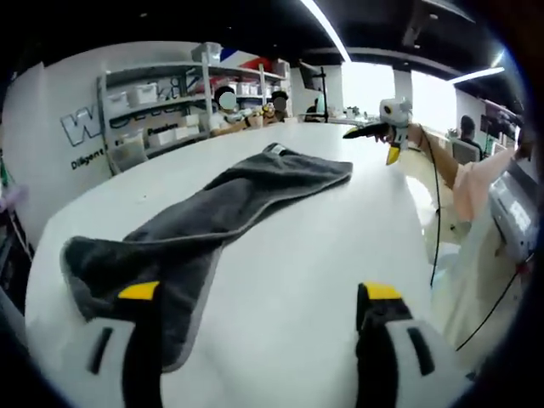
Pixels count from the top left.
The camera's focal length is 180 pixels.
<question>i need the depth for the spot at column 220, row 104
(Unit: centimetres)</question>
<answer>153 cm.</answer>
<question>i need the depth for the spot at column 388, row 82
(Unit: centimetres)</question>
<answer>350 cm.</answer>
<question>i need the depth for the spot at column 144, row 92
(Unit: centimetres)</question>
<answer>133 cm.</answer>
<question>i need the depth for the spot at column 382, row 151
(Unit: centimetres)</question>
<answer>64 cm.</answer>
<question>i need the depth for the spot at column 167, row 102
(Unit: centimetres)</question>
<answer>171 cm.</answer>
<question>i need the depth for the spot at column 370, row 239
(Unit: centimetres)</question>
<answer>22 cm.</answer>
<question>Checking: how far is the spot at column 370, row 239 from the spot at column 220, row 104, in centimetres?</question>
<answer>178 cm.</answer>
